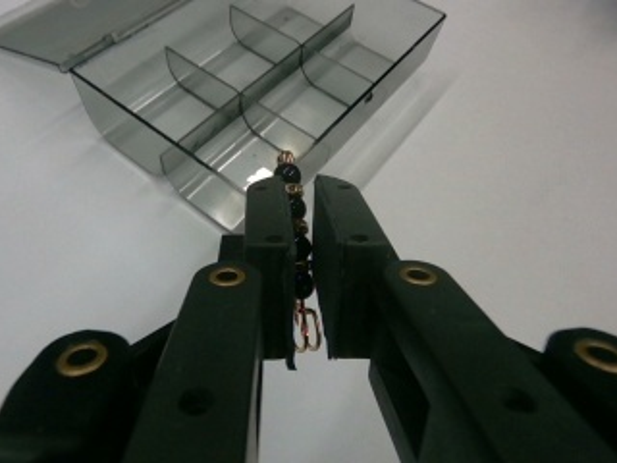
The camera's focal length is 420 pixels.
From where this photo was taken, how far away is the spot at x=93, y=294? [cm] 18.9 cm
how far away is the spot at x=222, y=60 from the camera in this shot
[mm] 277 mm
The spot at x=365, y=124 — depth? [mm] 269 mm
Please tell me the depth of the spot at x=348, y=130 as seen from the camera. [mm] 236 mm
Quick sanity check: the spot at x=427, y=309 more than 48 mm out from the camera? Yes
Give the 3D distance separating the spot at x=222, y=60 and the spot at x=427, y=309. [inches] 10.1 in
